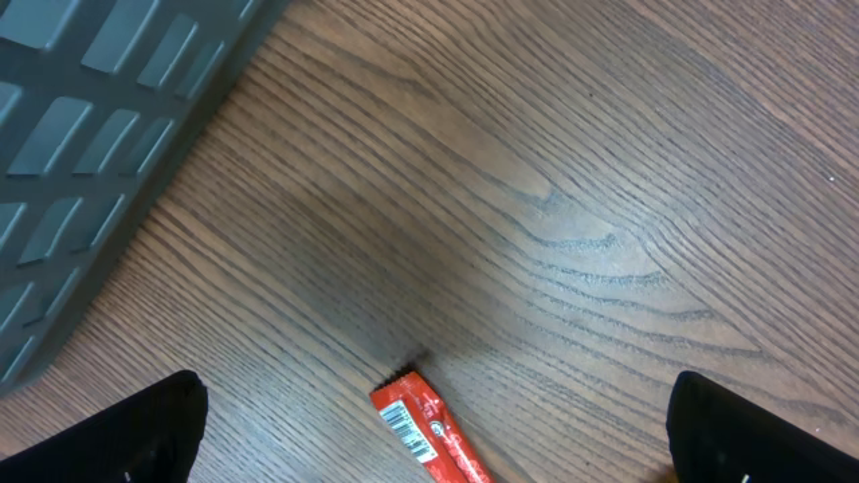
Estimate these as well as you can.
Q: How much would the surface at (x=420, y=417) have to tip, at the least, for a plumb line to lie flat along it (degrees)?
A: 86°
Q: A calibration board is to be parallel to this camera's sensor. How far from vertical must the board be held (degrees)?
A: 85°
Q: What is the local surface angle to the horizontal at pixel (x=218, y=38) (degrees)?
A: 83°
